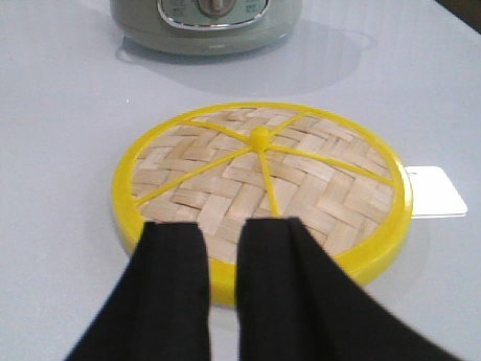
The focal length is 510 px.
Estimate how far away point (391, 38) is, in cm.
67.4
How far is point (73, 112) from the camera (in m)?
0.51
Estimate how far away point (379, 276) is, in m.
0.32
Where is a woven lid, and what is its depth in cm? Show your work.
Position in the image: (219, 166)
Opposite edges: (118, 220), (405, 177)
Span in pixels = sqrt((405 - 118)^2 + (220 - 177)^2) = 290 px
Physical span: about 20.9 cm
Depth = focal length * physical span / span in pixels = 510 * 20.9 / 290 = 36.8 cm
